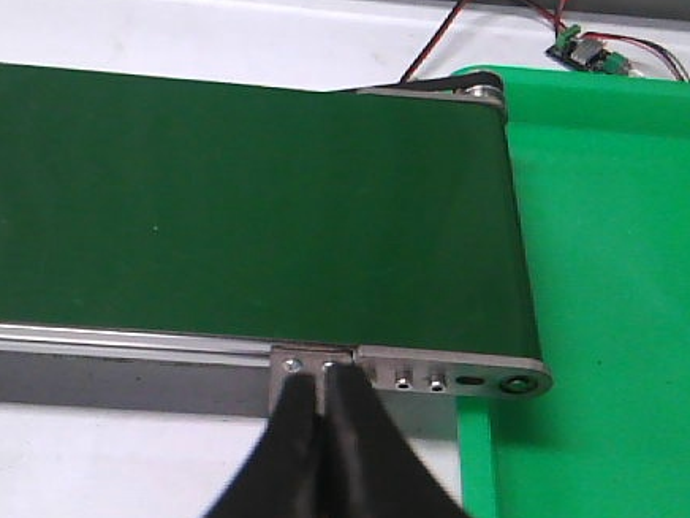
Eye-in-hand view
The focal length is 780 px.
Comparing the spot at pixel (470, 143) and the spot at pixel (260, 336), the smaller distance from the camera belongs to the spot at pixel (260, 336).
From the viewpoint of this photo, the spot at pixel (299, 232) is 34.3 cm away.
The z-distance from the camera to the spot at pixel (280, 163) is 36.5 cm.
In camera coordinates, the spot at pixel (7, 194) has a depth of 33.7 cm.
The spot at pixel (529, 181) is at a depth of 46.4 cm.
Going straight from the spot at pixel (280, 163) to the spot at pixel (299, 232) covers 4.1 cm.
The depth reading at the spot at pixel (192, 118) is 37.7 cm.
